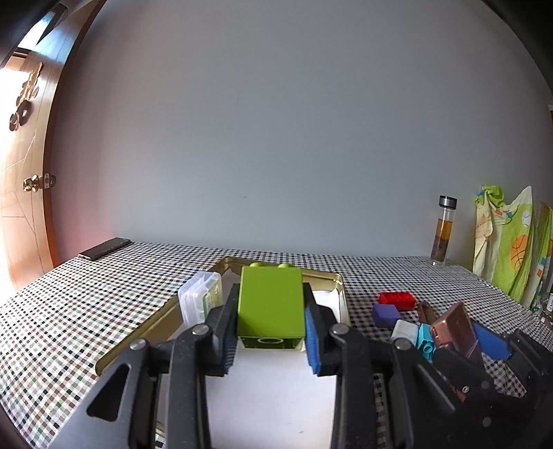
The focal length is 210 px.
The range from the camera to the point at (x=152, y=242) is 542 mm.
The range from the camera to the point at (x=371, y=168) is 503 mm.
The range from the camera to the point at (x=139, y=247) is 490 mm.
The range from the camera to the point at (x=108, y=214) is 540 mm.
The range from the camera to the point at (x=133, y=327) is 215 mm.
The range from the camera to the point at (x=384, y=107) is 455 mm.
